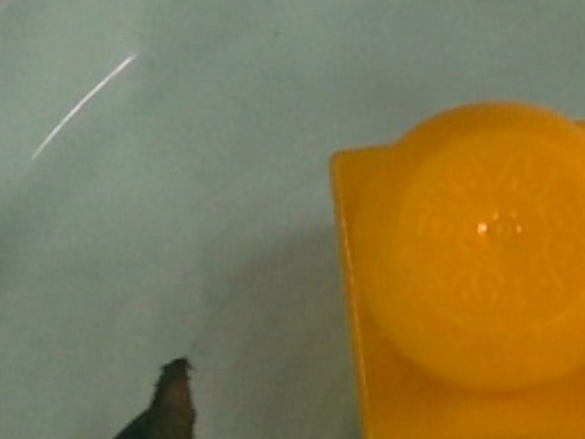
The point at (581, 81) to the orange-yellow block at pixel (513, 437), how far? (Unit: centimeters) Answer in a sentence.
Going straight from the point at (581, 81) to the orange-yellow block at pixel (513, 437) covers 6.9 cm.
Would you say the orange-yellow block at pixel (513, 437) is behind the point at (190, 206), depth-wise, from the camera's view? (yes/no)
No
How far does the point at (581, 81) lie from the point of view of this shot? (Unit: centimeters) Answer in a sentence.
Along the camera's viewing axis, the point at (581, 81) is 13.5 cm out.
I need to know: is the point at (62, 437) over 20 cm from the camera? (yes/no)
No
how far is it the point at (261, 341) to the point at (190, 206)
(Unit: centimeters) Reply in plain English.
Straight-line distance, the point at (261, 341) to the point at (190, 206): 2.3 cm.
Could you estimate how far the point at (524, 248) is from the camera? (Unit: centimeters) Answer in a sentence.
Looking through the camera, the point at (524, 248) is about 7.7 cm away.
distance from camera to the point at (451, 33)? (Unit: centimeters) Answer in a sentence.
The scene depth at the point at (451, 33) is 13.9 cm.
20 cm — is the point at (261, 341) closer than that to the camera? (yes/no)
Yes
